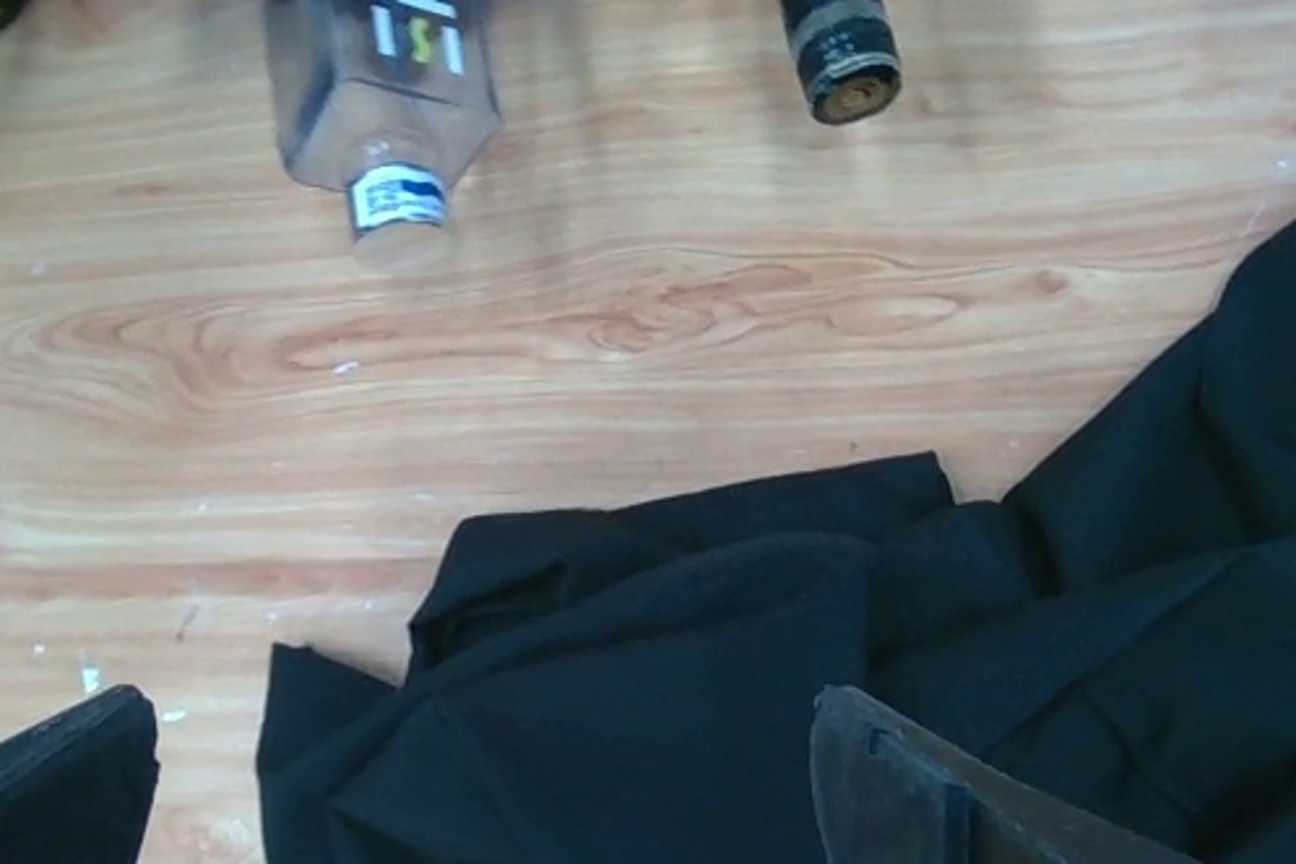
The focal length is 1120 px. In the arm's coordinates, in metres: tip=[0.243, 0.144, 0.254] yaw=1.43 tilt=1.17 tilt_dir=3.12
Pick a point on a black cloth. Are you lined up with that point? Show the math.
Black cloth: pixel (1276, 628)
Spot straight below the gripper: (661, 807)
Offset right in the picture ≈ 0.158 m
Offset up in the picture ≈ 0.045 m
Picture right, in the arm's axes = (cos(yaw), sin(yaw)) = (cos(1.43), sin(1.43)) = (0.140, 0.990)
Picture up, in the arm's axes = (-sin(yaw), cos(yaw)) = (-0.990, 0.140)
Move = offset right × picture right + offset up × picture up = 0.158 × (0.140, 0.990) + 0.045 × (-0.990, 0.140) = (-0.022, 0.163) m
Goal = tip + move = (0.243, 0.144) + (-0.022, 0.163) = (0.221, 0.307) m
Distance to move = √((-0.022)² + 0.163²) = 0.164 m
Lined up (within 0.02 m)? 0.164 ≥ 0.02, so no
